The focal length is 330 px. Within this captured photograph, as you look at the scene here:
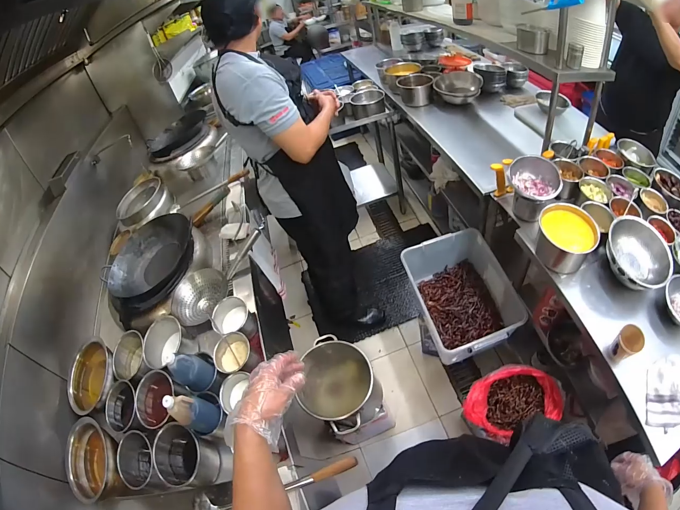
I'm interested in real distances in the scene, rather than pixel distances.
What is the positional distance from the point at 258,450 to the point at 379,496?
0.235 meters

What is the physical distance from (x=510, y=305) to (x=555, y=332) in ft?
0.692

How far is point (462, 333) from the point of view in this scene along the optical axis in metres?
1.144

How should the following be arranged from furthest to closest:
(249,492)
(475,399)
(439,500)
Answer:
(475,399) → (249,492) → (439,500)

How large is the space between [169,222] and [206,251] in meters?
0.230

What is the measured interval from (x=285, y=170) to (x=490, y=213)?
714 millimetres

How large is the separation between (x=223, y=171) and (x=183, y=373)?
4.588 feet

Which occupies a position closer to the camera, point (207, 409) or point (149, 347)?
point (207, 409)

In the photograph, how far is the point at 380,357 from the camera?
5.249ft

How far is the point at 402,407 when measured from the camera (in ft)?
4.531

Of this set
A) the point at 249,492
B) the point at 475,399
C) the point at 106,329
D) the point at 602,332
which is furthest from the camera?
the point at 106,329

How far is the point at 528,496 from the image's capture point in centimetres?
18.4

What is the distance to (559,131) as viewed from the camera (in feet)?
3.324

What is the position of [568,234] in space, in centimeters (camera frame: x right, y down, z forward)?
(56.7, -6.3, 67.3)

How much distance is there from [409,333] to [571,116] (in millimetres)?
1334

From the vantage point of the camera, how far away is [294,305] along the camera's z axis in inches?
73.56

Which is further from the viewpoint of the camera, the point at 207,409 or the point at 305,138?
the point at 305,138

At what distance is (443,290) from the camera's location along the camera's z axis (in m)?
1.275

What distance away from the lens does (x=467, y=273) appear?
129.9 cm

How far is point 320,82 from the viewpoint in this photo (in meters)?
2.819

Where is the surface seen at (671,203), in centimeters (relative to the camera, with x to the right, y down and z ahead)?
(108.0, -21.5, 65.1)

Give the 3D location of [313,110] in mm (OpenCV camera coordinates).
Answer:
(-109, -500, 1054)
